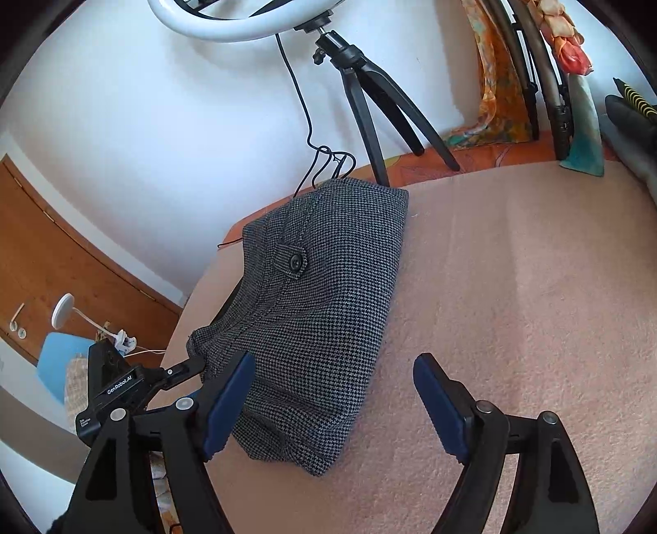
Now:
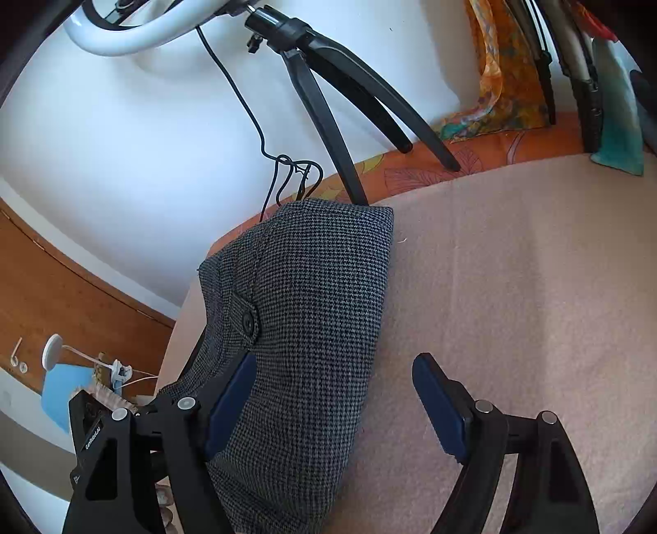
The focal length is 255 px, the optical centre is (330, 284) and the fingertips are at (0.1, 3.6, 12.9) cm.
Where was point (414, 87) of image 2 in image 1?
[430, 105]
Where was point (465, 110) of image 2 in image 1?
[467, 126]
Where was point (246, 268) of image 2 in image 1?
[296, 223]
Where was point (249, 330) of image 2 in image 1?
[296, 267]
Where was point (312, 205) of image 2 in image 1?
[352, 182]
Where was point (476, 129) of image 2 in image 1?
[474, 141]
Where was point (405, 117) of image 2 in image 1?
[421, 126]
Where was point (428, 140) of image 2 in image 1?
[437, 146]
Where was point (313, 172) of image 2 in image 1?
[348, 162]
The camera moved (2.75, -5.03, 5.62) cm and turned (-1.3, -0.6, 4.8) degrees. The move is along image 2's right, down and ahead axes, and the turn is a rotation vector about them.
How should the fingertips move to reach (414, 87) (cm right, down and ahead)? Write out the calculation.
Match in image 1: (430, 105)
Lens distortion: too large to triangulate
Depth ≈ 18.3 cm
Right of the camera ≈ 8.2 cm
Down from the camera ≈ -19.2 cm
From the fingertips = (right, down, depth) − fingertips = (8.2, -19.2, 18.3) − (0.1, 3.6, 12.9) = (8.1, -22.8, 5.4) cm
Would the fingertips close on that exact spot? no
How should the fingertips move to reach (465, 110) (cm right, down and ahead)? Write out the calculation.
Match in image 1: (467, 126)
Lens distortion: too large to triangulate
Depth ≈ 18.6 cm
Right of the camera ≈ 13.7 cm
Down from the camera ≈ -17.6 cm
From the fingertips = (right, down, depth) − fingertips = (13.7, -17.6, 18.6) − (0.1, 3.6, 12.9) = (13.6, -21.2, 5.7) cm
Would the fingertips close on that exact spot? no
